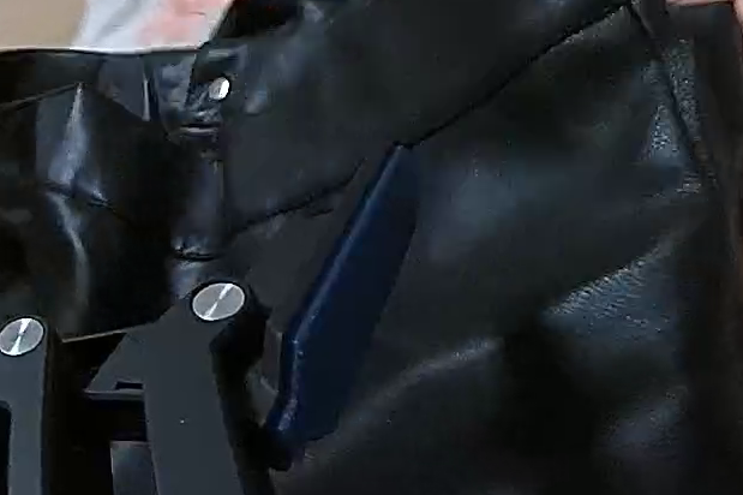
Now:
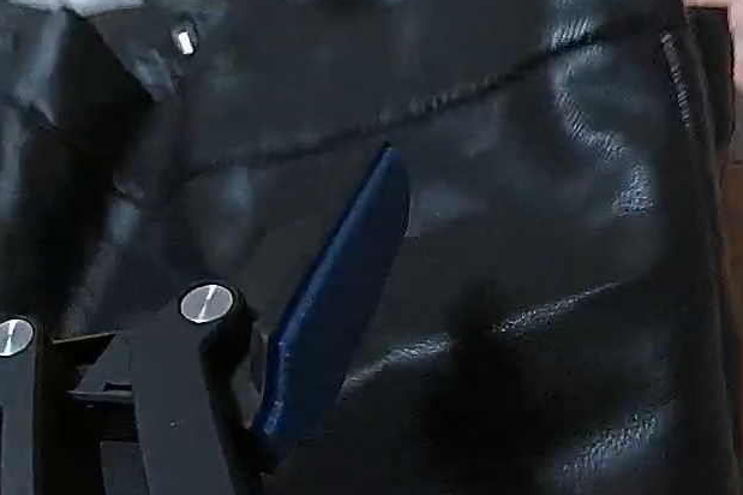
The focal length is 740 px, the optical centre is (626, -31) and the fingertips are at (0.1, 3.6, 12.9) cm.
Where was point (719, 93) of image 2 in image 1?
[727, 76]
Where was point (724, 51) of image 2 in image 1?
[733, 36]
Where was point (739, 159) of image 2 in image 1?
out of view
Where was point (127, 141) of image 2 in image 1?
[177, 203]
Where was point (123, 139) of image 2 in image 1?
[171, 203]
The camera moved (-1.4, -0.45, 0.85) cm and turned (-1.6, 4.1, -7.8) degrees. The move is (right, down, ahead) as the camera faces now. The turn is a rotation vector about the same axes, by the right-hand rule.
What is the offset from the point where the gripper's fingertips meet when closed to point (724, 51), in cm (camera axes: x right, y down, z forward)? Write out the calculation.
In image 1: (733, 36)
Lens distortion: small
With the camera's turn undone = (733, 36) rotated by (1.6, -4.1, 7.8) degrees = (671, 25)
Disparity in x = 671 - 724 = -53 px
Pixels from centre = 671 - 626 = 45 px
Depth = (focal length · move right - pixels from centre · move ahead) / disparity = (740 · (-1.4) - 45 · 0.85) / (-53) = (-1036 - 38.25) / (-53) = -1074.25 / (-53) = 20.3 cm
Right of the camera = (x - centre x) · depth / focal length = (724 - 626) · 20.3 / 740 = 2.7 cm
Down from the camera = (y - centre y) · depth / focal length = (51 - (-31)) · 20.3 / 740 = 2.2 cm
Offset = (right, down, depth) - fingertips = (2.7, 2.2, 20.3) - (0.1, 3.6, 12.9) = (2.6, -1.4, 7.4) cm
Between the fingers? no
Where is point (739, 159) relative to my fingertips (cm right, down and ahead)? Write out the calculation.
In image 1: out of view, so can't triangulate
Depth by eye ≈ 22.7 cm
Right of the camera ≈ 3.6 cm
Down from the camera ≈ 6.0 cm
Offset = (right, down, depth) - fingertips = (3.6, 6.0, 22.7) - (0.1, 3.6, 12.9) = (3.5, 2.4, 9.8) cm
Between the fingers? no
